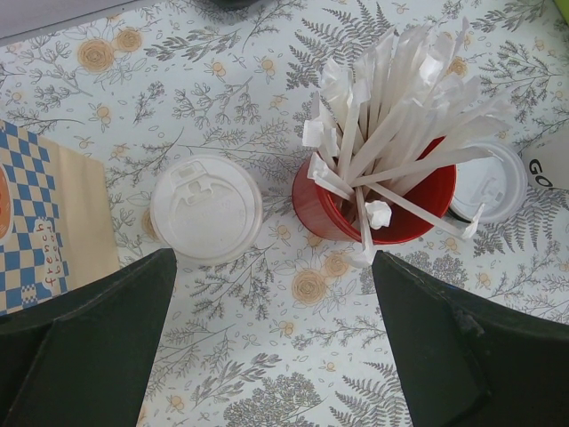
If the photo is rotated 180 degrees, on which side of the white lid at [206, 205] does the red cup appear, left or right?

left

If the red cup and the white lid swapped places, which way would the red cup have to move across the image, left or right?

left

